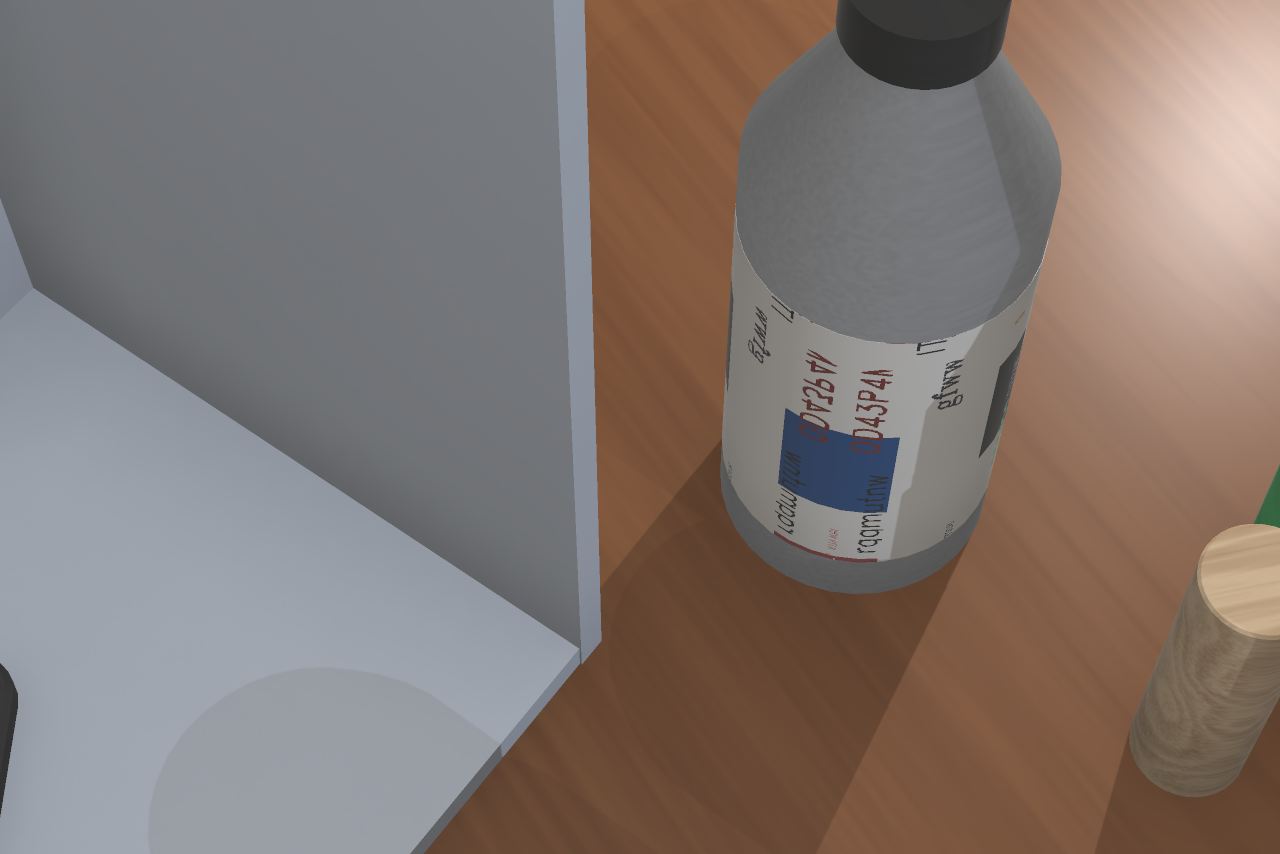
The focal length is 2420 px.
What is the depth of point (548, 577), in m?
0.511
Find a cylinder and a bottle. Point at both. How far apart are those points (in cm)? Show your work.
Cylinder: pixel (1215, 668), depth ≈ 47.0 cm
Bottle: pixel (881, 291), depth ≈ 44.5 cm
Gap in the image plane ≈ 9.9 cm
Depth gap = 47.0 - 44.5 = 2.5 cm
Distance = √(gap in the image plane² + depth gap²) = √(9.9² + 2.5²) = 10.2 cm
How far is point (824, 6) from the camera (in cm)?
63.7
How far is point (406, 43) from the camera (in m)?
0.386
